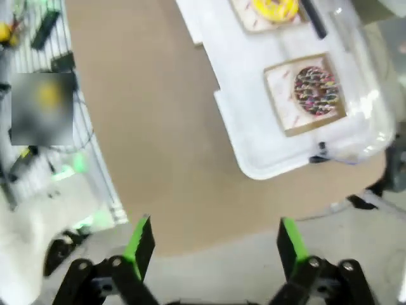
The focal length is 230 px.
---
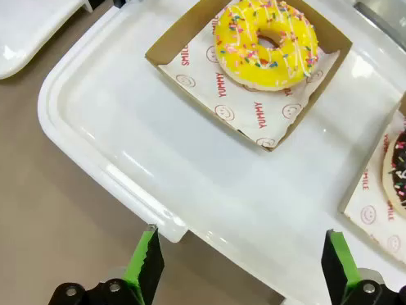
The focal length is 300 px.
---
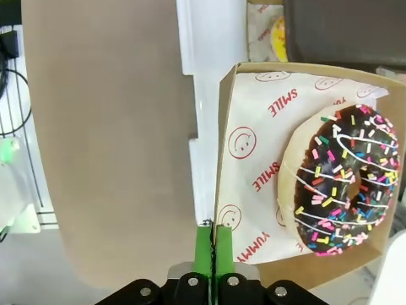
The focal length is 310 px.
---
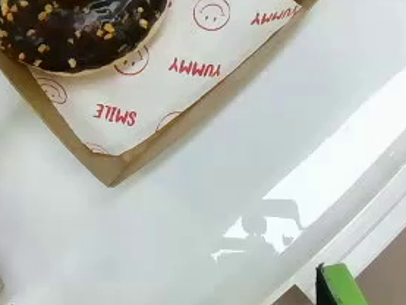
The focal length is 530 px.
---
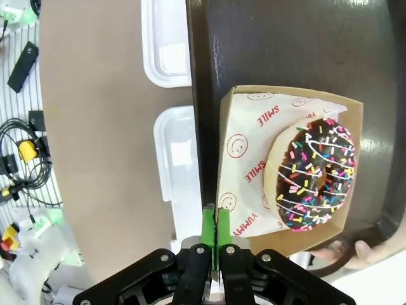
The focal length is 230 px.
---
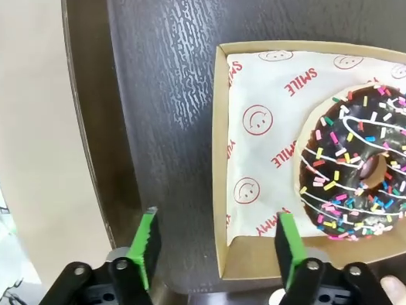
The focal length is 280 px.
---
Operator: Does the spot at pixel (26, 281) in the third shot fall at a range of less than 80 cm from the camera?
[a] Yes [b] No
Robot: [b] No
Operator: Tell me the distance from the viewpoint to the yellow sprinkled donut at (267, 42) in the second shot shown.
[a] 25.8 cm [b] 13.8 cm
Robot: [a] 25.8 cm
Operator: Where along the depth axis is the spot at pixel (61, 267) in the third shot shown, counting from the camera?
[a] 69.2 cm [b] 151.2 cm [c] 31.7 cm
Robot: [b] 151.2 cm
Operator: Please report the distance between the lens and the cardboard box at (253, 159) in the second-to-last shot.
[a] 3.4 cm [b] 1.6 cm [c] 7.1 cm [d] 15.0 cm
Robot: [d] 15.0 cm
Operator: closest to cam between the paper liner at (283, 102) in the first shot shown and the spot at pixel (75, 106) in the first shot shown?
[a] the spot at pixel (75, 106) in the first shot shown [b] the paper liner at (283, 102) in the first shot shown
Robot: [b] the paper liner at (283, 102) in the first shot shown
